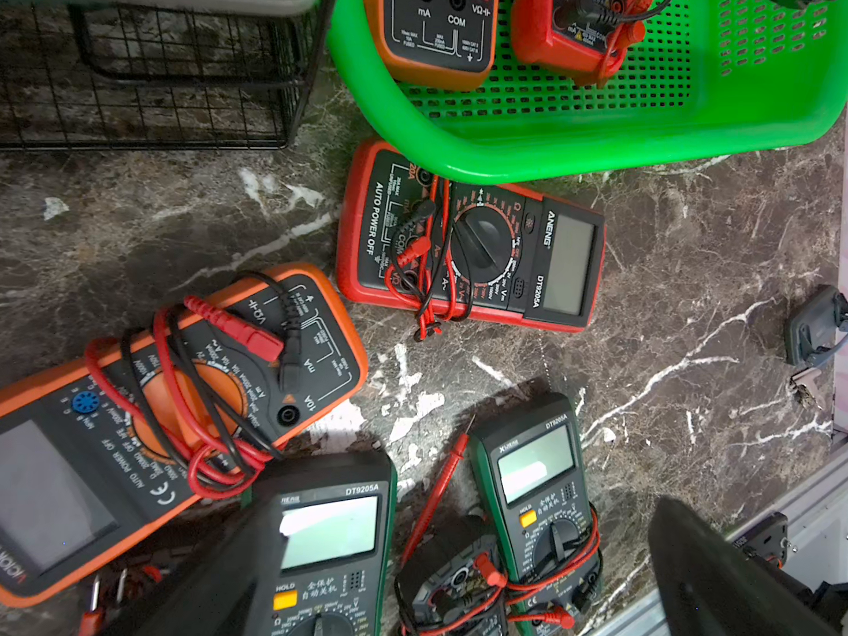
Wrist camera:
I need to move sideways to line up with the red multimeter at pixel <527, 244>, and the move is 4.0 centimetres right.
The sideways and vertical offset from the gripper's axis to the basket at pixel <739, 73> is 23.1 centimetres right and 10.0 centimetres up.
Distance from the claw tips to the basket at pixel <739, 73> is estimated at 39.9 centimetres.
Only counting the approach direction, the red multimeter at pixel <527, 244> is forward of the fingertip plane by 18.2 centimetres.
